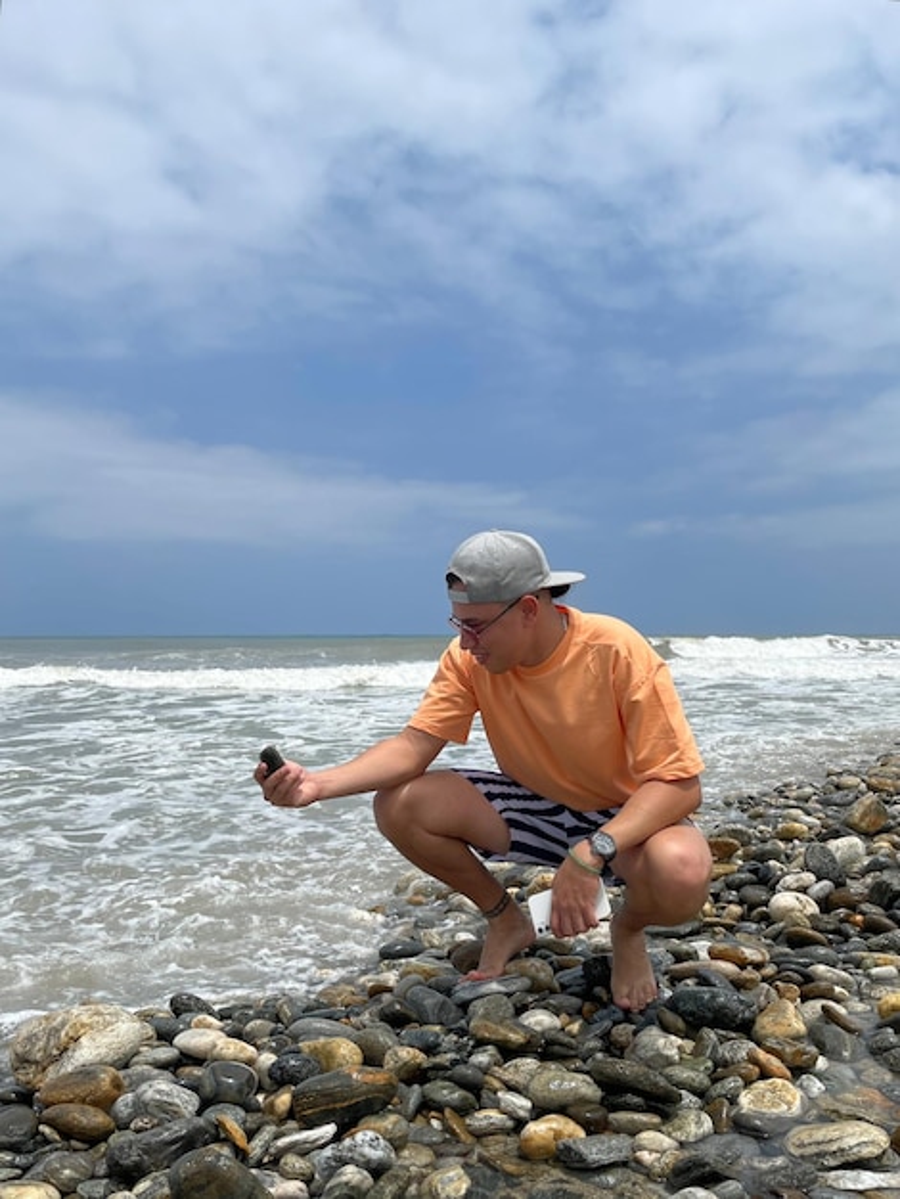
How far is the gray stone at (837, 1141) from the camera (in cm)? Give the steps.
Opposite edges: (786, 1150), (890, 1139)
Real size ≈ 27.2 cm
Size in pixels = √((890 - 786)² + (1150 - 1139)²) = 105 px
Focal length ≈ 1020 px
Distance from the camera = focal length · real size / size in pixels = 1020 · 27.2 / 105 = 264.2 cm
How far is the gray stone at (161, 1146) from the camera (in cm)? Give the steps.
Opposite edges: (108, 1171), (213, 1125)
Real size ≈ 30.9 cm
Size in pixels = √((213 - 108)² + (1171 - 1125)²) = 115 px
Distance from the camera = focal length · real size / size in pixels = 1020 · 30.9 / 115 = 274.1 cm
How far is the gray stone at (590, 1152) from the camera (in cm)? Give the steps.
Opposite edges: (556, 1159), (632, 1145)
Real size ≈ 20.3 cm
Size in pixels = √((632 - 556)² + (1159 - 1145)²) = 77 px
Distance from the camera = focal length · real size / size in pixels = 1020 · 20.3 / 77 = 268.9 cm
